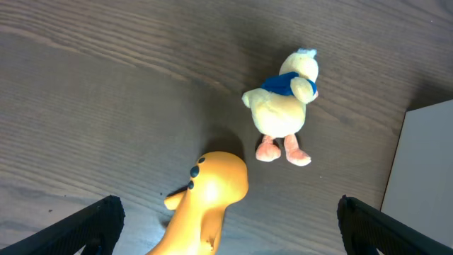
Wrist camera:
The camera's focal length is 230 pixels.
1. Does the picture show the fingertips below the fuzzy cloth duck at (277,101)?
Yes
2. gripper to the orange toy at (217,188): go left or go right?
Left
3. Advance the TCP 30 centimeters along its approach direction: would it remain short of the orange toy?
No
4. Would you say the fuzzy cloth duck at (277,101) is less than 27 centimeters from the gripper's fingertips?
Yes
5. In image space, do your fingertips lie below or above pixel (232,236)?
Above
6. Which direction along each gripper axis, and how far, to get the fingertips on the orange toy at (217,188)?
Left by 1.1 centimeters; down by 9.1 centimeters; forward by 11.9 centimeters
